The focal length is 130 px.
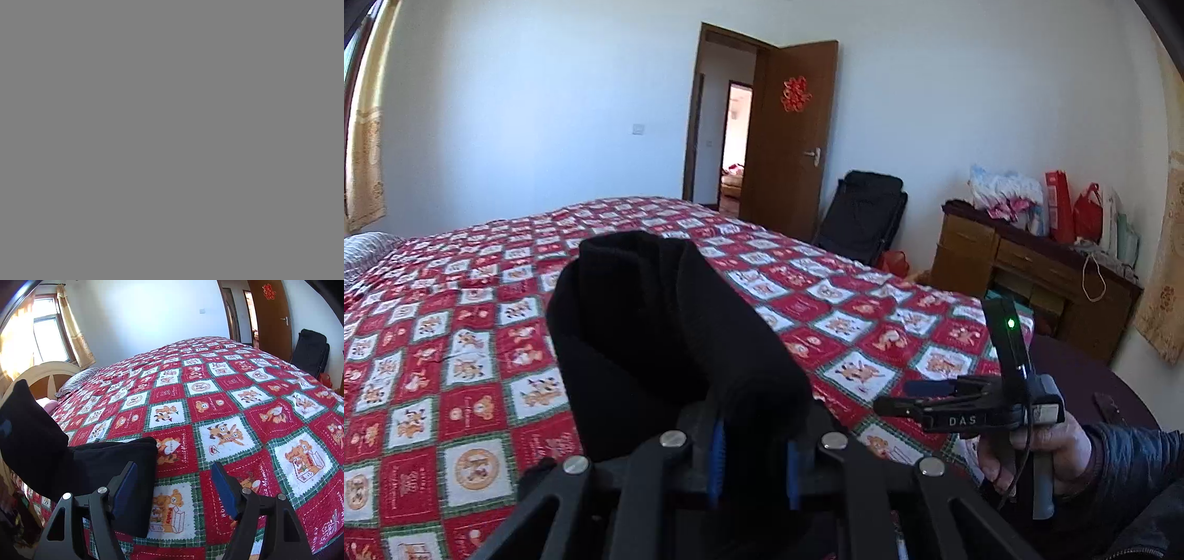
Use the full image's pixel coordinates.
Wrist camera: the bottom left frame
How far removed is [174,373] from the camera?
0.461 m

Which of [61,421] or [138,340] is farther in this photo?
[138,340]

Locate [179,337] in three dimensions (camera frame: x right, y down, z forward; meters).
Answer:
(0.107, -1.580, 1.907)

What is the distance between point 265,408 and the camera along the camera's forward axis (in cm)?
20.8

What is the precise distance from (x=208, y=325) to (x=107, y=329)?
1802mm

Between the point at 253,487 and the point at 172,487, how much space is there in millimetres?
103

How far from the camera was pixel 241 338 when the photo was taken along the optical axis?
296.9 centimetres

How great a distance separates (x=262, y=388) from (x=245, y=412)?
0.116 metres

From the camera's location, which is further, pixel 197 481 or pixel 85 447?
pixel 85 447

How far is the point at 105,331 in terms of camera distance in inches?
66.18

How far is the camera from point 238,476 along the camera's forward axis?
0.460 ft

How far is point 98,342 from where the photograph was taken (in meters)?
1.792

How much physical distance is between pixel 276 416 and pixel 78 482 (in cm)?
35.1

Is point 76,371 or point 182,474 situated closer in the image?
point 182,474

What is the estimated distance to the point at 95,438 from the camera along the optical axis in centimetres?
29.2

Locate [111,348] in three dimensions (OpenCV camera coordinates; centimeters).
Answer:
(-116.2, -148.4, 192.9)

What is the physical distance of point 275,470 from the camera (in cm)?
11.3

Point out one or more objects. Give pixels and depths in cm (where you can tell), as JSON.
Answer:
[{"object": "striped pillow", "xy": [77, 379], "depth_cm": 109.4}, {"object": "wooden headboard", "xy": [43, 375]}, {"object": "pants", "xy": [103, 469], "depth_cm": 17.7}, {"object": "bedspread", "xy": [236, 400], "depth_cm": 26.1}]
